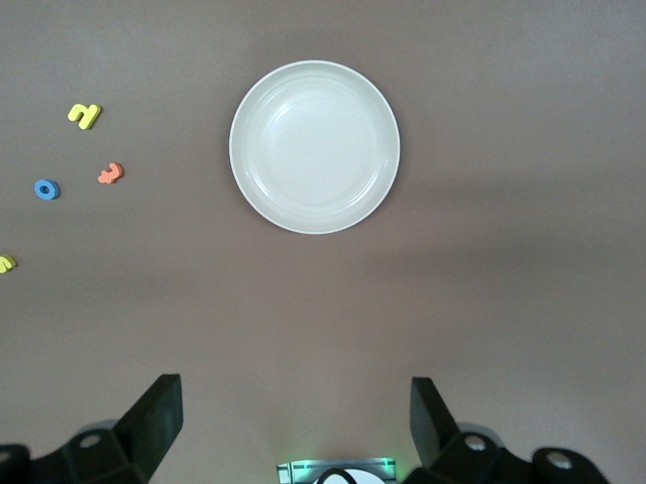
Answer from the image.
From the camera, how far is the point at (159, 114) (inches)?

18.1 in

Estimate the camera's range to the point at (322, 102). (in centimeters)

45.2 cm

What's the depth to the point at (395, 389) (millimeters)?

591 mm

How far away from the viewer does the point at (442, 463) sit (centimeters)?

9.8 cm

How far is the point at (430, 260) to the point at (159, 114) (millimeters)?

384 mm

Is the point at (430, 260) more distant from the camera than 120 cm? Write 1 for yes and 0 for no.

0

